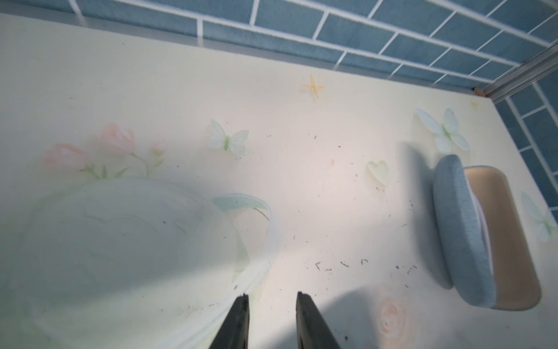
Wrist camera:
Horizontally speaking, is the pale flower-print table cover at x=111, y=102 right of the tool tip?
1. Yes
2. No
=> 2
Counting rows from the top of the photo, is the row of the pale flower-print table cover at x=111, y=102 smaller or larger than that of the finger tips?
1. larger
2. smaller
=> 2
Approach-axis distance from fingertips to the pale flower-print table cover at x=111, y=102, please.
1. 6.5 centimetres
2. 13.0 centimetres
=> 2
